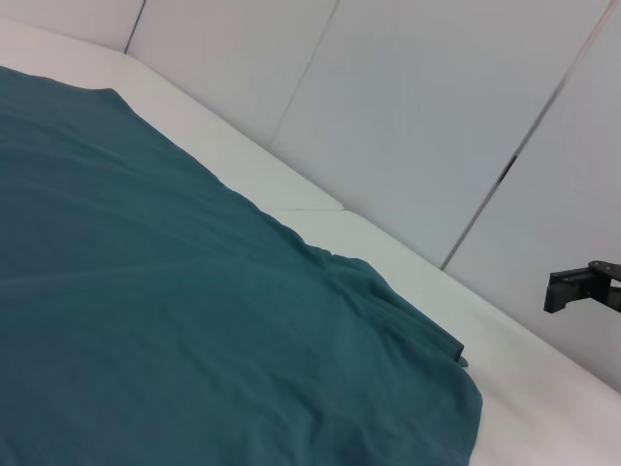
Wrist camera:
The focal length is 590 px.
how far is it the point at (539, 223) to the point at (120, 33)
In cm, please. 83.9 cm
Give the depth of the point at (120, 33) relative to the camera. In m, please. 1.147 m
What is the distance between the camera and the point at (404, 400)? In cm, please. 48.4 cm
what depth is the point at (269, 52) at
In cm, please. 104.1 cm
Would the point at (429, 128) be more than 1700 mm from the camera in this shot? nope
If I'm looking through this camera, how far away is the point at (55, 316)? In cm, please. 36.8 cm
